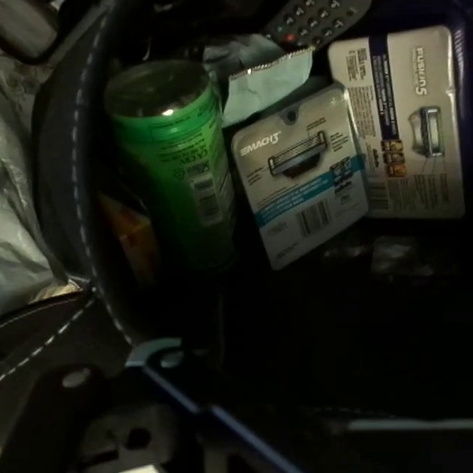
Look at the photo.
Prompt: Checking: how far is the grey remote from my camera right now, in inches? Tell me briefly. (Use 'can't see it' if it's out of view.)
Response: Somewhere near 14.0 inches.

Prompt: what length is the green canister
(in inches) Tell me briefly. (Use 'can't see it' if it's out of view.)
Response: My estimate is 6.0 inches.

